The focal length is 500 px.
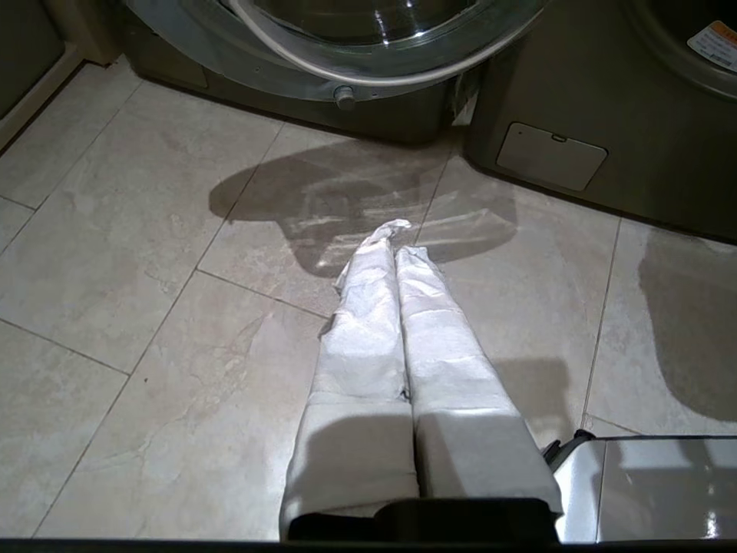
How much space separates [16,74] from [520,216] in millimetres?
980

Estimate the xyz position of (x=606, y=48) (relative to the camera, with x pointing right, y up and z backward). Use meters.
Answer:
(0.318, 0.306, -0.687)

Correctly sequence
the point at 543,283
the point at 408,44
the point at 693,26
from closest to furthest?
the point at 408,44, the point at 693,26, the point at 543,283

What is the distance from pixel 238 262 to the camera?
0.86 m

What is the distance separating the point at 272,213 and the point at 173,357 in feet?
1.01

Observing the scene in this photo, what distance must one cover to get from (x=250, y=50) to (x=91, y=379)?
56.2 cm

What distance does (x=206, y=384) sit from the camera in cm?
76.6

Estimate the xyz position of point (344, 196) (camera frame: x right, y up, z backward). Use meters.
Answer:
(-0.047, 0.149, -0.937)

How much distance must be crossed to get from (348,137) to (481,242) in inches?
13.42

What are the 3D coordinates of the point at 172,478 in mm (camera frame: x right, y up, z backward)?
(-283, -291, -703)

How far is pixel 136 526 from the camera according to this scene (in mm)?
673

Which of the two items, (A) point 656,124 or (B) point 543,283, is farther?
(B) point 543,283

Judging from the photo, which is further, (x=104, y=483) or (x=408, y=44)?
(x=104, y=483)

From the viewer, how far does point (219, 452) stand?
72.1 cm

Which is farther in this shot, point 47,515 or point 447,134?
point 447,134

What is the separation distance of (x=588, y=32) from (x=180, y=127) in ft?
2.44

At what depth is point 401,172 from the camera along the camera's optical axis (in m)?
0.97

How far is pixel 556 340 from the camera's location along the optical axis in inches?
32.40

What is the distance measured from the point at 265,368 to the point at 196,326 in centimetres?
13.8

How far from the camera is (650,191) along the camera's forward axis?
0.86 m

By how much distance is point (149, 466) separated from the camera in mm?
708

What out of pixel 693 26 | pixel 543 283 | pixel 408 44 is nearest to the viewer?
pixel 408 44

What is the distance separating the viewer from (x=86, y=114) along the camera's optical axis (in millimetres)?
1004
